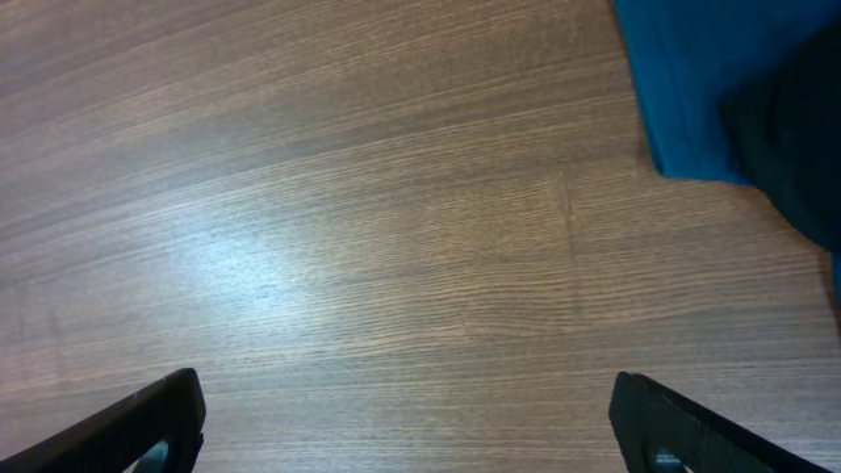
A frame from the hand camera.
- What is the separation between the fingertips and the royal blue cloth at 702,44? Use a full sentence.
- The straight-line distance between the gripper tips and the royal blue cloth at 702,44 is 28.2 cm.
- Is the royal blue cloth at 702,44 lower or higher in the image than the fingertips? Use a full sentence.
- In the image, the royal blue cloth at 702,44 appears higher than the fingertips.
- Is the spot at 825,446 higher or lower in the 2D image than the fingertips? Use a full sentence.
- The spot at 825,446 is lower in the 2D image.
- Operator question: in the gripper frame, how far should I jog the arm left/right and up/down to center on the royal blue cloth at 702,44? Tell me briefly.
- Move 17.3 cm right and 7.1 cm up.
